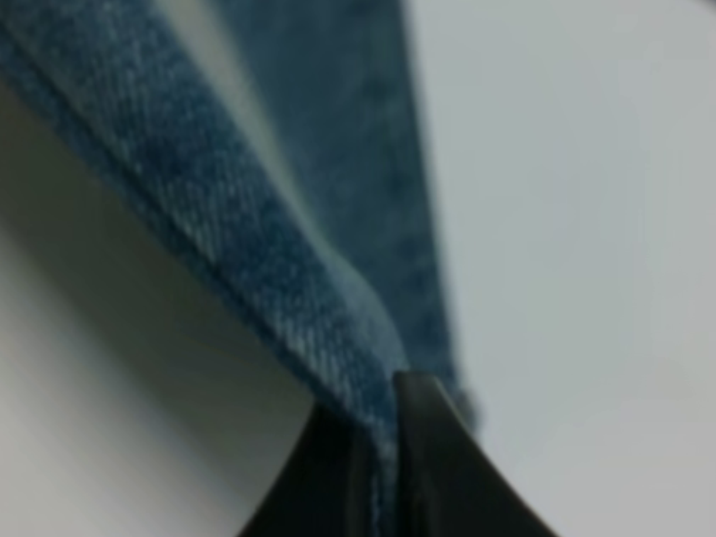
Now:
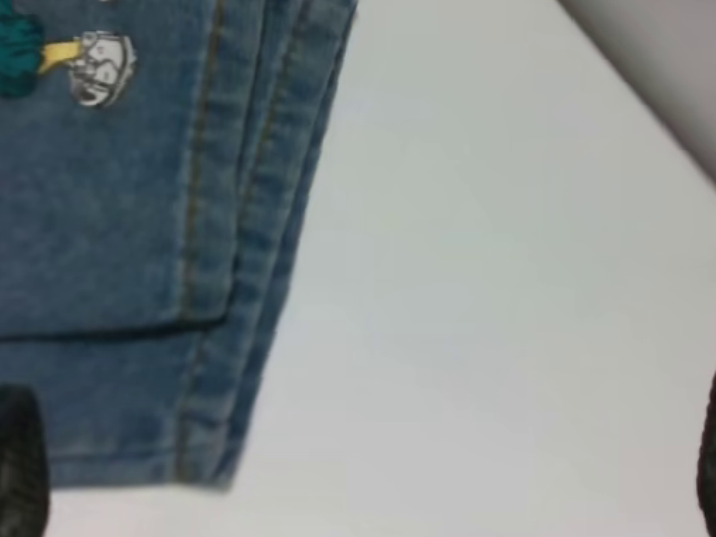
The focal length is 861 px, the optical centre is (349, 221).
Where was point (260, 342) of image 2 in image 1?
out of view
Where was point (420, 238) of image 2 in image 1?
out of view
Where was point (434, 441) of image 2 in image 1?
out of view
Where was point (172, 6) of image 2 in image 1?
out of view
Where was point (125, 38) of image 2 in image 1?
out of view
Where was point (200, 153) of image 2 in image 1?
out of view
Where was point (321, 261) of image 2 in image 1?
out of view
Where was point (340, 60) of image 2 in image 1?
out of view
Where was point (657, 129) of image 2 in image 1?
out of view
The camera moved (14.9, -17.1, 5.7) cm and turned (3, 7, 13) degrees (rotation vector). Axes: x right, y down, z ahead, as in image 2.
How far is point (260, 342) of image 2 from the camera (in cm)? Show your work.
Same point in image 1: out of view, so can't triangulate
Estimated depth ~ 29.1 cm
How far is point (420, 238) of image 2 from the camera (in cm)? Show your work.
Same point in image 1: out of view, so can't triangulate
Estimated depth ~ 32.7 cm
